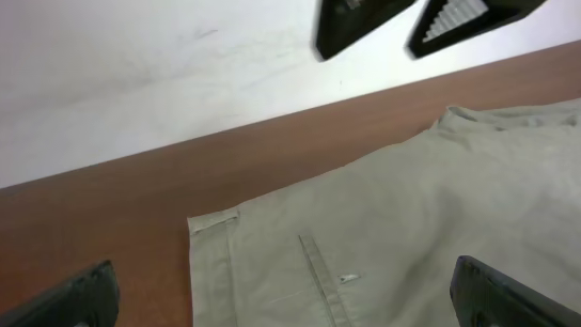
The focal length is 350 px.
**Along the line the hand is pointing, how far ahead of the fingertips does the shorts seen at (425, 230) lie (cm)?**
Approximately 19.1 cm

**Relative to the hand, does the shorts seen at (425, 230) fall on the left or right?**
Right

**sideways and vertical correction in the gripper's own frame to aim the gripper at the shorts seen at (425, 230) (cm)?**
13.1 cm to the right and 13.5 cm down

